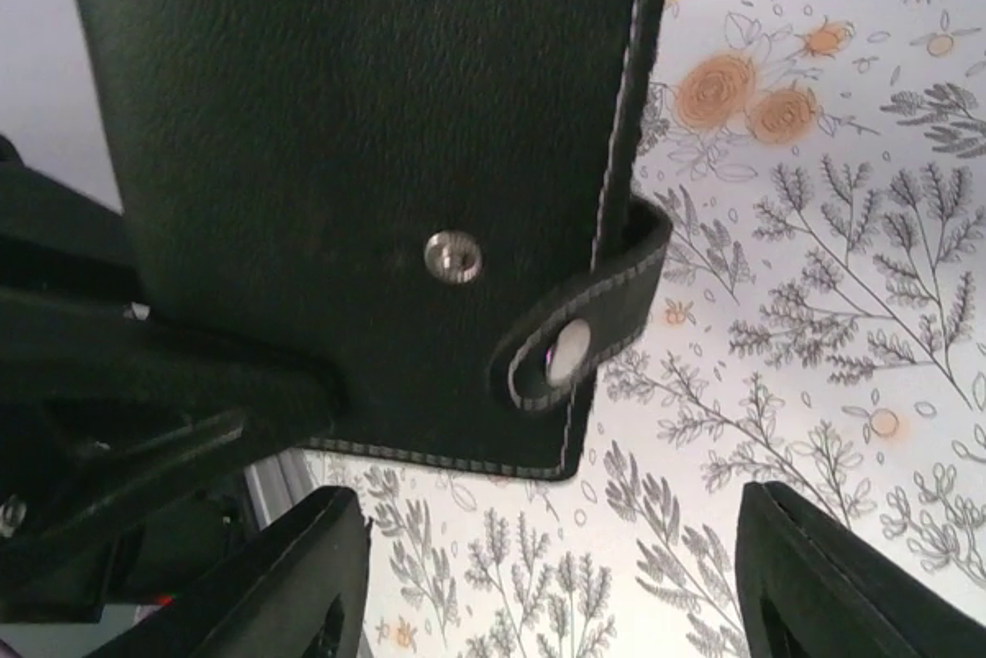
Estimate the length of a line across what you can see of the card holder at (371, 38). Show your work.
Actual size ≈ 7.5 cm
Edge pixels: (115, 171), (630, 177)
Size in the image = √((630 − 115)² + (177 − 171)²) = 515 px
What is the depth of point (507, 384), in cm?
11.9
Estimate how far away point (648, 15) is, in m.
0.084
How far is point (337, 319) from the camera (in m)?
0.118
